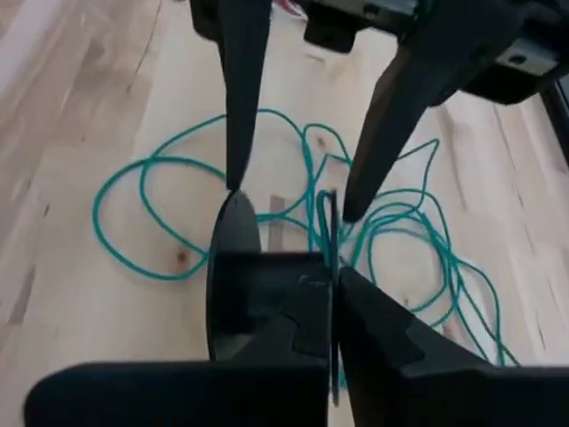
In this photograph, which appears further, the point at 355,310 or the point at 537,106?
the point at 537,106

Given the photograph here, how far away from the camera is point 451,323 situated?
0.876ft

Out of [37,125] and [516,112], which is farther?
[516,112]

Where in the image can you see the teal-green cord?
(387, 220)

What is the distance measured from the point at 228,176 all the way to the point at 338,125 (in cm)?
21.6

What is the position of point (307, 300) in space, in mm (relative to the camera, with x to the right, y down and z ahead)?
(5, 18, 79)

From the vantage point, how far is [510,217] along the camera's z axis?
0.348m

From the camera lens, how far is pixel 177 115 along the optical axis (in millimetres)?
262

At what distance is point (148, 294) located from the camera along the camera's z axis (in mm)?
204

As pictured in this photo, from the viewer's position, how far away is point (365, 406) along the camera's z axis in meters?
0.073

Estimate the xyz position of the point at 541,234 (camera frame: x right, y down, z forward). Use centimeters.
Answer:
(24.6, 2.0, 35.5)

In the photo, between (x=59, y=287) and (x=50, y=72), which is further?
(x=50, y=72)

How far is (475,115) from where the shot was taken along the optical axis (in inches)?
15.92

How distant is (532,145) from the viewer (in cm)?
42.3

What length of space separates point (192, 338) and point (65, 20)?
229mm

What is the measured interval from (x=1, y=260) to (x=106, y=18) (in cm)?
18.6

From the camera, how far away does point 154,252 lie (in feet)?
0.708

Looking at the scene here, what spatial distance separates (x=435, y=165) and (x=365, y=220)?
0.108m
